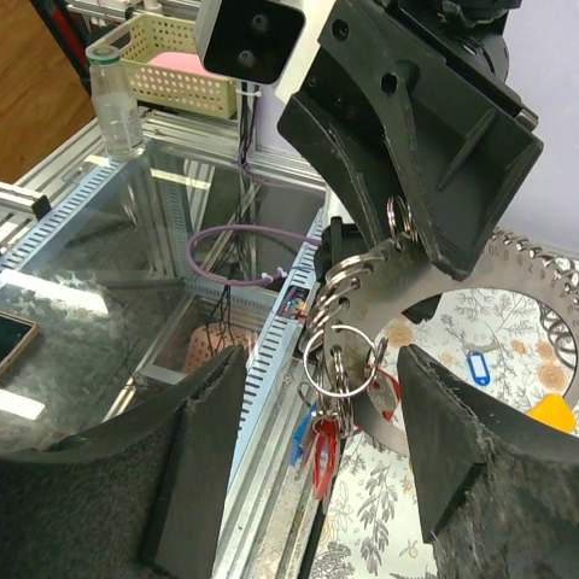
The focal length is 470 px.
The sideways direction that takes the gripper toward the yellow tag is right.
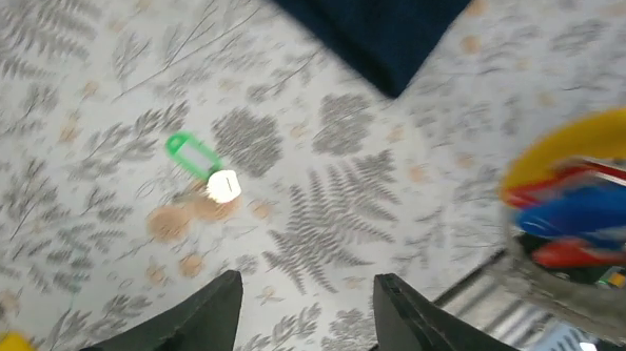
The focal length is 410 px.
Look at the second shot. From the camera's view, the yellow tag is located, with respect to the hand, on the left.
